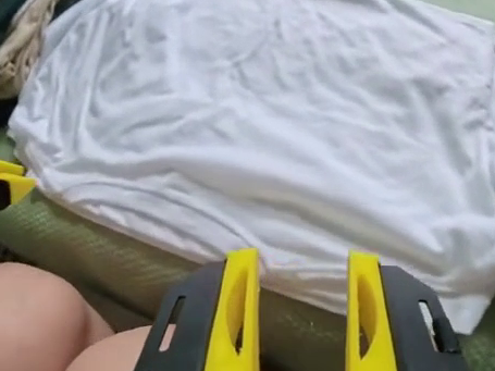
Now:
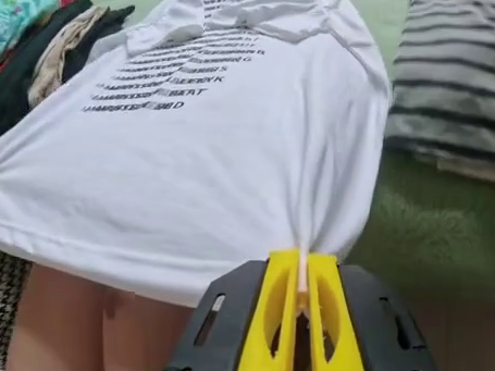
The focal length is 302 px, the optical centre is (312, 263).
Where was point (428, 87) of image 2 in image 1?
out of view
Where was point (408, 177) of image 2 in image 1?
out of view
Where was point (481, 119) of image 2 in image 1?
out of view
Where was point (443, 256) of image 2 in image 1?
out of view
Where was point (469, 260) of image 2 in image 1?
out of view
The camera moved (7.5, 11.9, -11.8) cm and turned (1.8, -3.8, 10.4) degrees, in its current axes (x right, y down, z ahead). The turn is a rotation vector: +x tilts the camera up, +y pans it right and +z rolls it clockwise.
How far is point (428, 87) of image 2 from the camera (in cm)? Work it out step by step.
Match in image 1: out of view, so can't triangulate
Depth ~ 27.7 cm
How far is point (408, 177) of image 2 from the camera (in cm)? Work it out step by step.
Match in image 1: out of view, so can't triangulate
Depth ~ 31.3 cm
